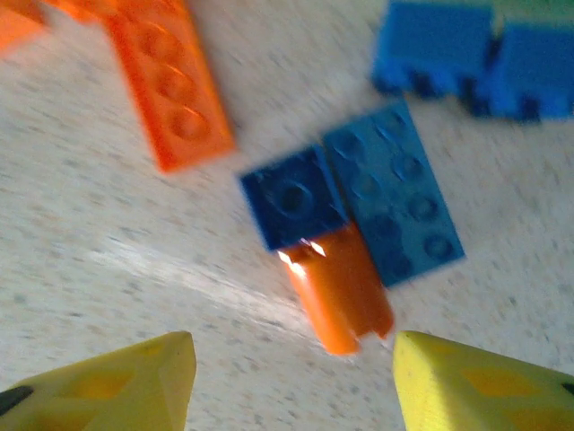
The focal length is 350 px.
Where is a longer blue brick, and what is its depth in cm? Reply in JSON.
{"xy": [395, 206], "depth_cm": 12.5}
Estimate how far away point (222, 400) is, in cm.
16.8
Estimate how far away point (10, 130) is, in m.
0.155
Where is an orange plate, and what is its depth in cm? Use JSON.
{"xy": [170, 85], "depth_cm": 13.4}
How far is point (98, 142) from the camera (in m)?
0.152
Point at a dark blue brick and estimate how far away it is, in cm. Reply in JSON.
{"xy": [294, 205], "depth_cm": 12.8}
